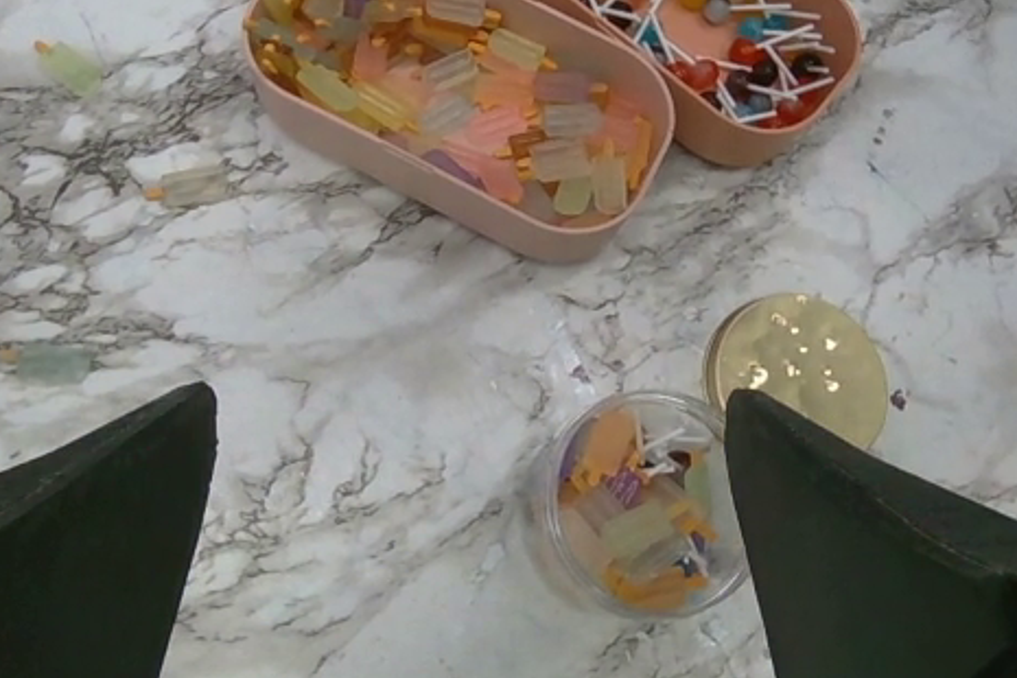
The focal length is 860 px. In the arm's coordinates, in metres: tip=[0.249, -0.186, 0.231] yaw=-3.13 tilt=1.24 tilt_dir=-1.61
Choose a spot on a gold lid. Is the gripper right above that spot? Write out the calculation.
Gold lid: pixel (790, 344)
Where the gripper would land: (414, 532)
Offset right in the image ≈ 0.167 m
Offset up in the image ≈ 0.084 m
Image right, in the arm's axes = (cos(yaw), sin(yaw)) = (cos(-3.13), sin(-3.13)) = (-1.000, -0.012)
Image up, in the arm's axes = (-sin(yaw), cos(yaw)) = (0.012, -1.000)
Move = offset right * image right + offset up * image up = 0.167 * (-1.000, -0.012) + 0.084 * (0.012, -1.000) = (-0.166, -0.086) m
New position = tip + move = (0.249, -0.186) + (-0.166, -0.086) = (0.083, -0.272) m
Distance to move = sqrt((-0.166)^2 + (-0.086)^2) = 0.187 m
Lined up (within 0.02 m)? 0.187 >= 0.02, so no
